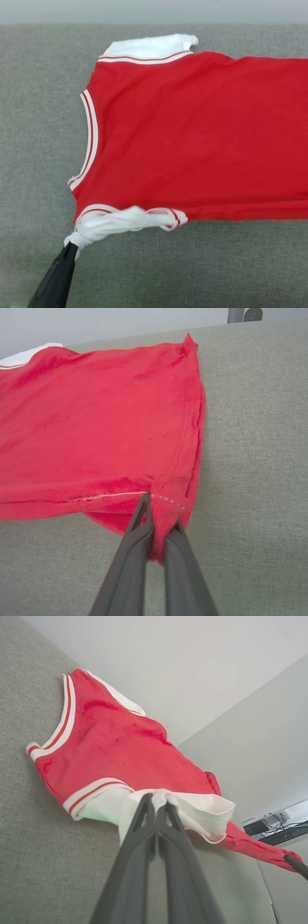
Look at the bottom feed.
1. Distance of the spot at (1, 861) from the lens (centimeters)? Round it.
About 15 cm
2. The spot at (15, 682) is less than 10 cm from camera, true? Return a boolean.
False
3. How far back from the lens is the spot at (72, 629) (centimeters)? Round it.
About 48 cm
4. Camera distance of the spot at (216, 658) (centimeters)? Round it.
About 57 cm
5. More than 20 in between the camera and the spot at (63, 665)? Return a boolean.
False
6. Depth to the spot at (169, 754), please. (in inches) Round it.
About 17 in
